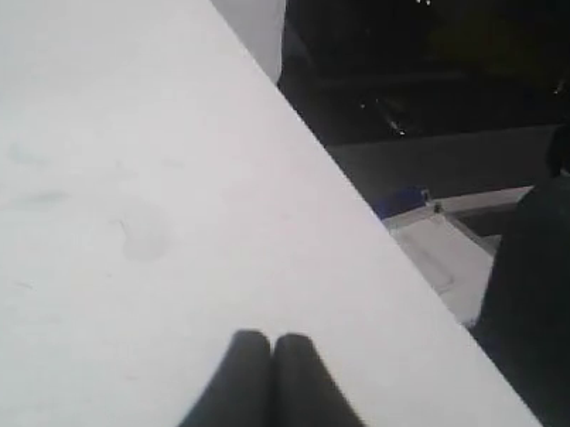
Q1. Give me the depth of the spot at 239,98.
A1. 52.8 cm.

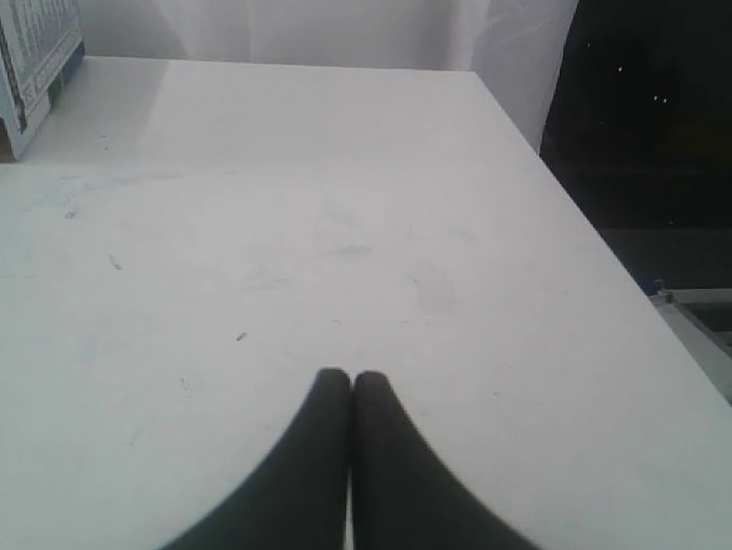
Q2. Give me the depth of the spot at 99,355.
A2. 32.0 cm.

